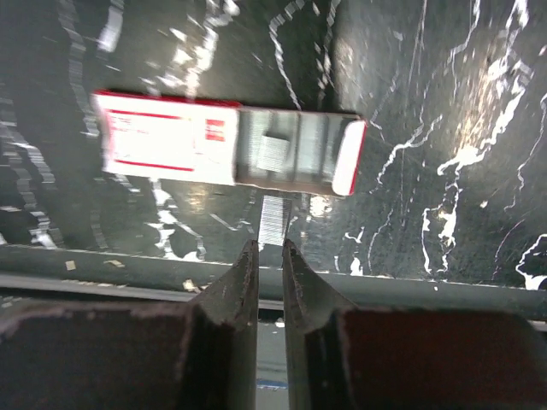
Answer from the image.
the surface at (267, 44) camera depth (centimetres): 15.0
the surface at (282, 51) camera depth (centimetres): 15.1
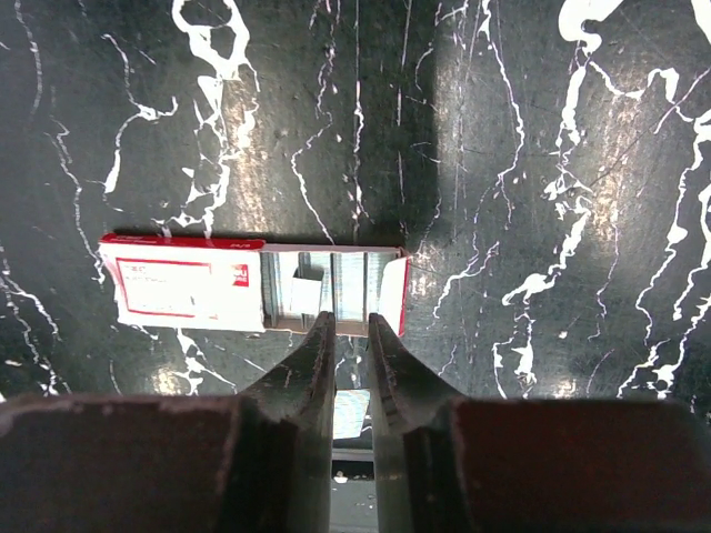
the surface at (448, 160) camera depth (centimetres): 16.5
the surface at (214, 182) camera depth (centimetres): 17.4
